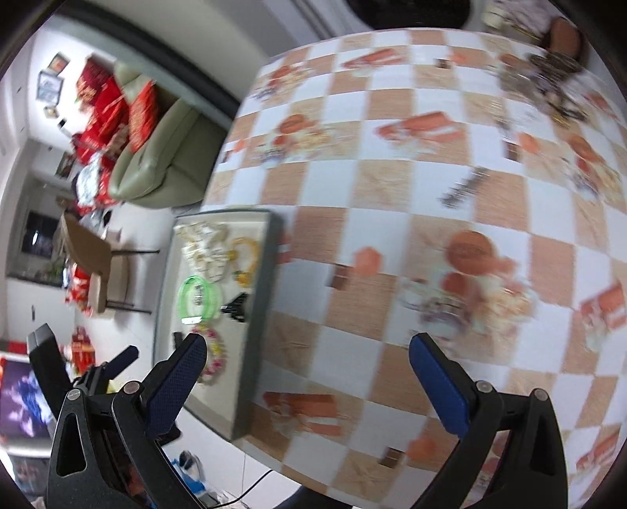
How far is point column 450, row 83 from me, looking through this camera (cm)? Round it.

Looks like 21 centimeters.

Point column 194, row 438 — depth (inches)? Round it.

Looks like 43 inches.

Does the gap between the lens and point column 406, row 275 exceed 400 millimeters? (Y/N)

N

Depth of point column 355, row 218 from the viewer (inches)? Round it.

About 10 inches from the camera.

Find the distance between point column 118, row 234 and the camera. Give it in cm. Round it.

It's 215 centimeters away.

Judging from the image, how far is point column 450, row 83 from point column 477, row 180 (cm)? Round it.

~16 centimeters

